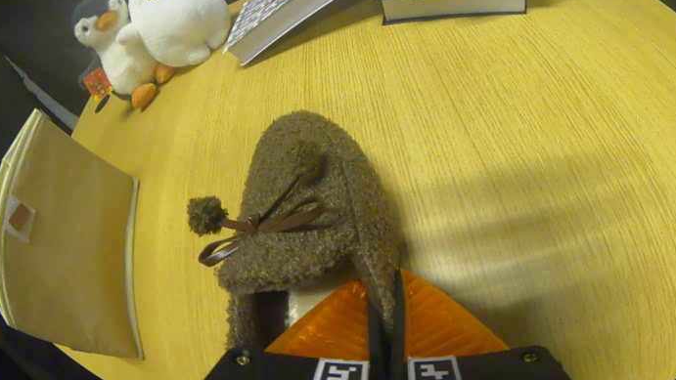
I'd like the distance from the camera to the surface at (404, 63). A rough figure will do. around 11 inches
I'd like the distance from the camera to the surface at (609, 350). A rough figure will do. around 5 inches
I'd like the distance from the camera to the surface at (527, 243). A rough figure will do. around 7 inches
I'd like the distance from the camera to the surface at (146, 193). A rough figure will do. around 14 inches
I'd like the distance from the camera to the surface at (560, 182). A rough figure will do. around 7 inches
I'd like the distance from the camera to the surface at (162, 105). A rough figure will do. around 17 inches
